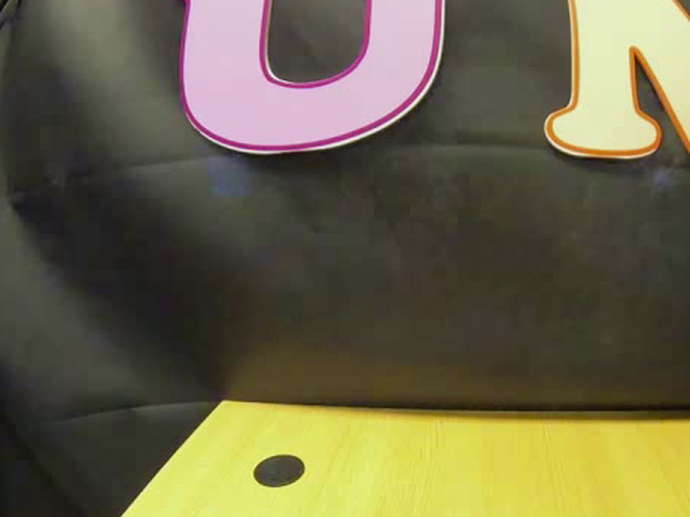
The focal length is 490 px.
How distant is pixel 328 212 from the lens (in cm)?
47.4

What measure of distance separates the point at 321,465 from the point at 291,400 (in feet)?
0.46

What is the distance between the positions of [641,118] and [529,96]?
0.11m

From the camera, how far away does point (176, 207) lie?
514 mm

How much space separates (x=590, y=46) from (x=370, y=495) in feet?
1.74

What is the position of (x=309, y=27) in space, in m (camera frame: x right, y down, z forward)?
(-0.051, -0.265, 0.430)

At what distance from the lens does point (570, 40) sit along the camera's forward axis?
0.38m

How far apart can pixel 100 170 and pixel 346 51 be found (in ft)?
1.04

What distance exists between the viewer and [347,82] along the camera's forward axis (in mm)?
431

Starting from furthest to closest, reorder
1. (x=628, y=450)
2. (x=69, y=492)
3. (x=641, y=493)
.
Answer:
(x=69, y=492), (x=628, y=450), (x=641, y=493)

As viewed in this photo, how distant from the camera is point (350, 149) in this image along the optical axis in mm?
449

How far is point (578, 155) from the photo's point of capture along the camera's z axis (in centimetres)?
40.0

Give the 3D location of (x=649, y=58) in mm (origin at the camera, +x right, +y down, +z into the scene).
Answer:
(267, -244, 362)

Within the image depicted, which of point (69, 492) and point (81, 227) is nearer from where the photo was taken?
point (81, 227)

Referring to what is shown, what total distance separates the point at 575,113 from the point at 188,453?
58.2cm

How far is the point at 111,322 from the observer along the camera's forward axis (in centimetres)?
58.5

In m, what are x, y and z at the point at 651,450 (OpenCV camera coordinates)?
(0.323, 0.224, 0.390)

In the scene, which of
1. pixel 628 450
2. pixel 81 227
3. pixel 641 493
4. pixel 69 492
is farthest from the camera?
pixel 69 492

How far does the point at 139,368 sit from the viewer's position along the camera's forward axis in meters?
0.60

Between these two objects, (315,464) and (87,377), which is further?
(87,377)

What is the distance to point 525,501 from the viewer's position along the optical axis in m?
0.35

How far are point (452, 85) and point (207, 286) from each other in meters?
0.35

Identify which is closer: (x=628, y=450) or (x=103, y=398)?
(x=628, y=450)
